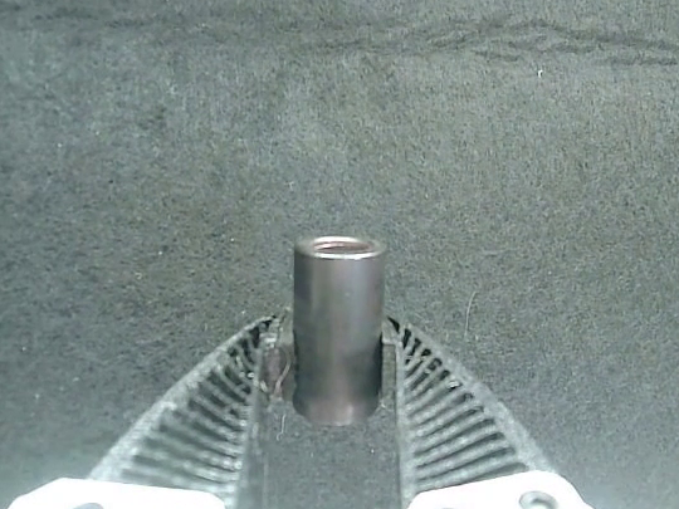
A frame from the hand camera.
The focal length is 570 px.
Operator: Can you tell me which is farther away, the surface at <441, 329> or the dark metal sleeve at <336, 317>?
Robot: The surface at <441, 329>, it's more distant.
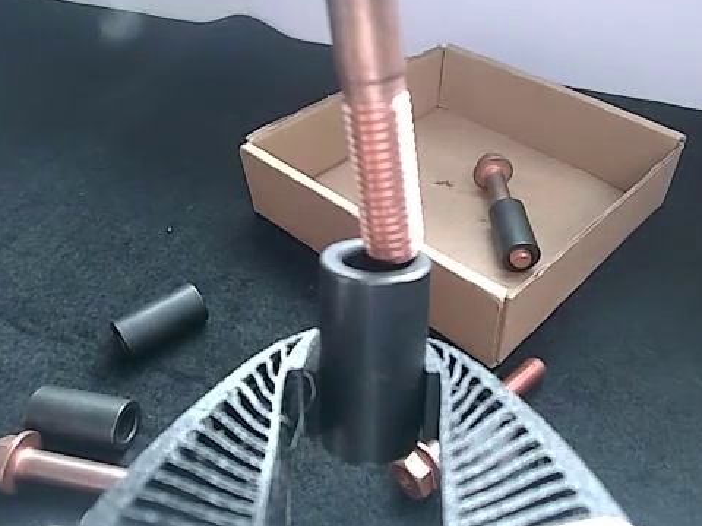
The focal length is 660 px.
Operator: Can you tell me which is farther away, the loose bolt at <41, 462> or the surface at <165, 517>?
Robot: The loose bolt at <41, 462>, it's more distant.
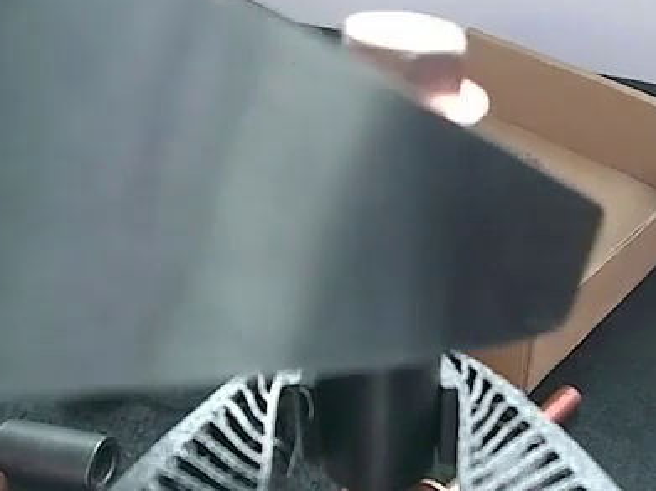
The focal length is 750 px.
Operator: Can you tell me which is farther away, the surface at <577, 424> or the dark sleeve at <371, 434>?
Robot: The surface at <577, 424>, it's more distant.
